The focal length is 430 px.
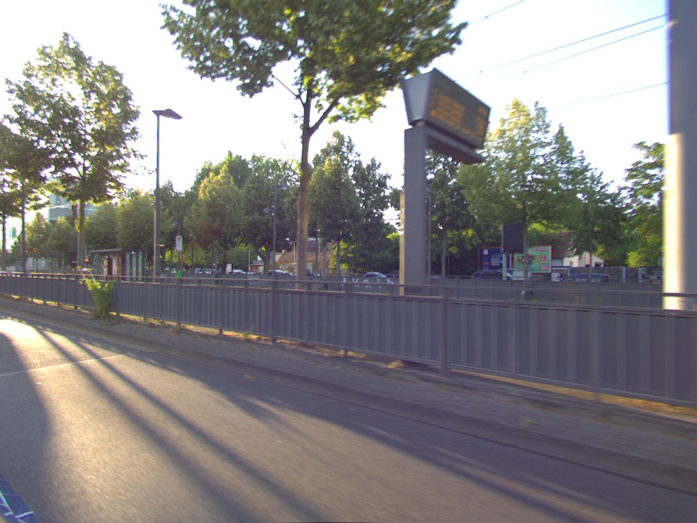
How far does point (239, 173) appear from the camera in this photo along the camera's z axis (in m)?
51.9

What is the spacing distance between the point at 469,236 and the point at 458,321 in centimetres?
4283

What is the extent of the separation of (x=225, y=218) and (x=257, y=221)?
1264 cm

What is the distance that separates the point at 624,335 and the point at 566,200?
1188 cm

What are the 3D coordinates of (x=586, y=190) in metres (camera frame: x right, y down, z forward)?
(7.73, -2.25, 14.39)

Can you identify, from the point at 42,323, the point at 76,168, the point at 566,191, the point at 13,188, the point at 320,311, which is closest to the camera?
the point at 320,311

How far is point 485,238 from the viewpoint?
50651 millimetres

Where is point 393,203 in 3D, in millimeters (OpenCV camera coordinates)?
(3315, -4238, 32666)

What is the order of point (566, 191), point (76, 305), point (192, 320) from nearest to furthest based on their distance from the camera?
point (192, 320)
point (76, 305)
point (566, 191)

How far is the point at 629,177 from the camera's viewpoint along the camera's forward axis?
41594 millimetres

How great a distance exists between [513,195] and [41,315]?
14705 mm

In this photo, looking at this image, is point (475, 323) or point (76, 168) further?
point (76, 168)

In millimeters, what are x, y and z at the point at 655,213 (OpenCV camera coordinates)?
(25626, -3895, 37147)

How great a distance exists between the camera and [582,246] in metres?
26.5

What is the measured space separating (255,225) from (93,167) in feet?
91.2

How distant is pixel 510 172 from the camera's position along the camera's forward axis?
14816mm

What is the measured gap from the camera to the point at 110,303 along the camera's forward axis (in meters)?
10.2

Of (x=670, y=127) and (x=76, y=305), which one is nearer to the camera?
(x=670, y=127)

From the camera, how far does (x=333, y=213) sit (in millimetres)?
22107

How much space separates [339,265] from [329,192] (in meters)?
41.2

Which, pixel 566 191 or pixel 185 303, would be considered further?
pixel 566 191

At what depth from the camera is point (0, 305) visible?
575 inches

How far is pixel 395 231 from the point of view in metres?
33.1
